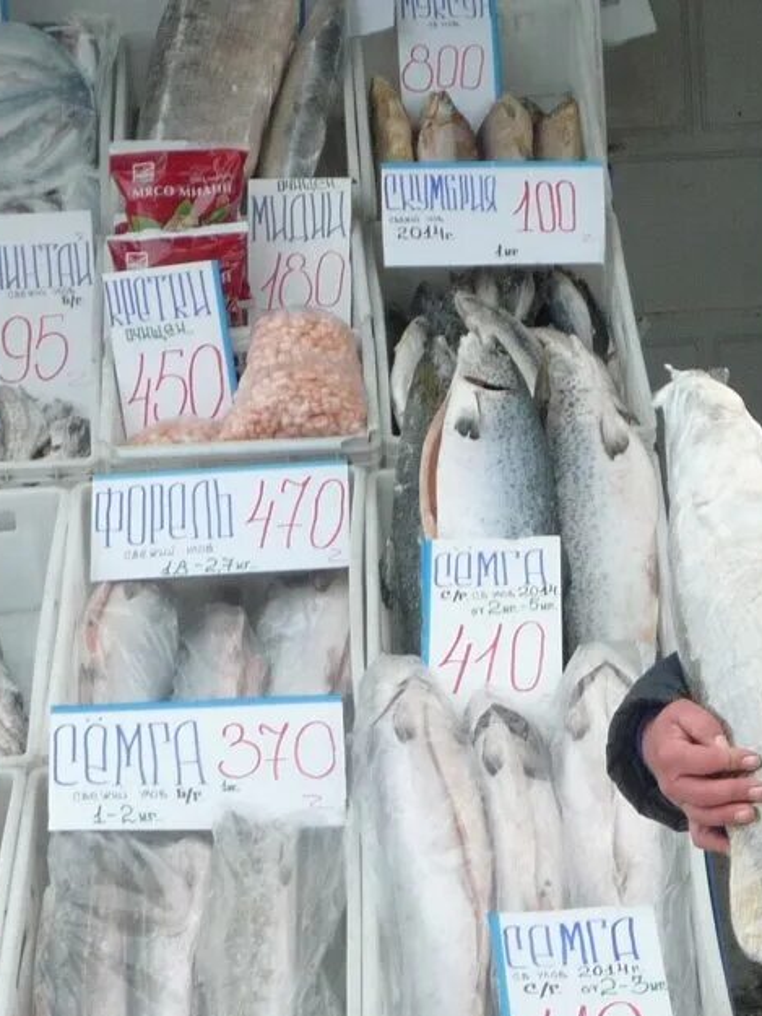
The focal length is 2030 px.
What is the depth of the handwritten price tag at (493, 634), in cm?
311.5
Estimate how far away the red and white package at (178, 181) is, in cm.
386.7
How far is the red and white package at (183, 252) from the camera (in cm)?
376.2
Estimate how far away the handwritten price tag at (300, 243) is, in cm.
385.9
